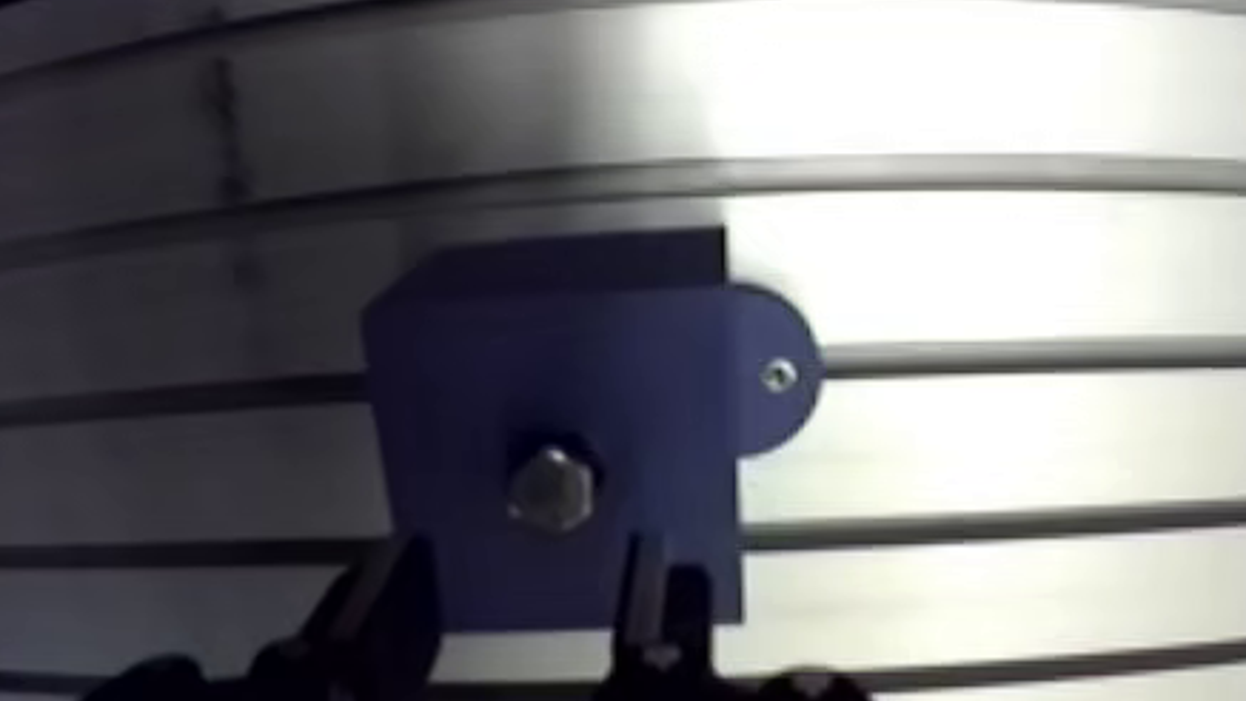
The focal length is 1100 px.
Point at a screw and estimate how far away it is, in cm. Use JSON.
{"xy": [551, 485], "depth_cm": 21.3}
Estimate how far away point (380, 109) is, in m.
0.260
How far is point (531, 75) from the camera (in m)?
0.258
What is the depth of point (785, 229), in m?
0.273
